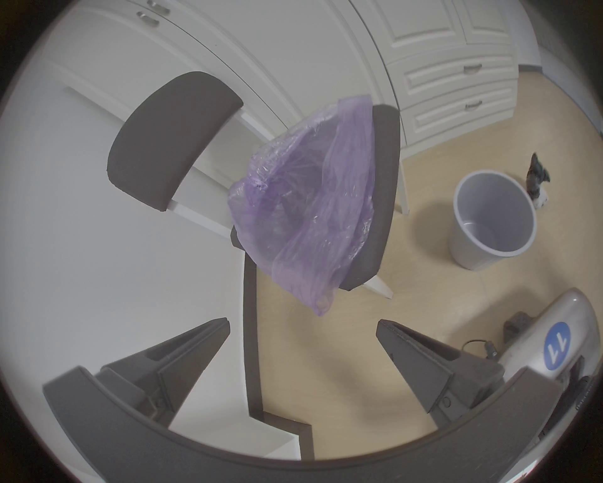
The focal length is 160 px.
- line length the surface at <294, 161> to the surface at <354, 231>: 0.228 m
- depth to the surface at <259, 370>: 0.681 m
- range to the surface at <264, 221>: 0.259 m
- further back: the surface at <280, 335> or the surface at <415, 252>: the surface at <280, 335>
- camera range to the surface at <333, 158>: 0.227 m
